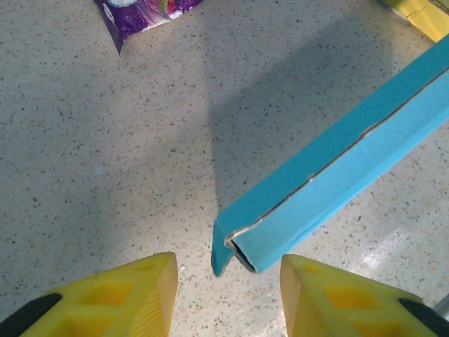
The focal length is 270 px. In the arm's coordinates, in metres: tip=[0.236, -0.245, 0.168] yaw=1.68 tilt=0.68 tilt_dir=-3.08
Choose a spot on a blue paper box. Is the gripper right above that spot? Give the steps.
Blue paper box: pixel (269, 220)
Going straight down, the gripper lands at: (226, 261)
Offset right in the image ≈ 0.018 m
Offset up in the image ≈ 0.016 m
Image right, in the arm's axes = (cos(yaw), sin(yaw)) = (cos(1.68), sin(1.68)) = (-0.109, 0.994)
Image up, in the arm's axes = (-sin(yaw), cos(yaw)) = (-0.994, -0.109)
Move = offset right × image right + offset up × image up = 0.018 × (-0.109, 0.994) + 0.016 × (-0.994, -0.109) = (-0.018, 0.016) m
Target = tip + move = (0.236, -0.245) + (-0.018, 0.016) = (0.218, -0.229) m
Length of the move = √((-0.018)² + 0.016²) = 0.024 m
Lined up (within 0.02 m)? 0.024 ≥ 0.02, so no
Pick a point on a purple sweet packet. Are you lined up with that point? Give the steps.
Purple sweet packet: pixel (127, 17)
Going straight down, the gripper lands at: (226, 261)
Offset right in the image ≈ -0.090 m
Offset up in the image ≈ 0.201 m
Image right, in the arm's axes = (cos(yaw), sin(yaw)) = (cos(1.68), sin(1.68)) = (-0.109, 0.994)
Image up, in the arm's axes = (-sin(yaw), cos(yaw)) = (-0.994, -0.109)
Move = offset right × image right + offset up × image up = -0.090 × (-0.109, 0.994) + 0.201 × (-0.994, -0.109) = (-0.190, -0.111) m
Target = tip + move = (0.236, -0.245) + (-0.190, -0.111) = (0.046, -0.356) m
Length of the move = √((-0.190)² + (-0.111)²) = 0.220 m
Lined up (within 0.02 m)? 0.220 ≥ 0.02, so no
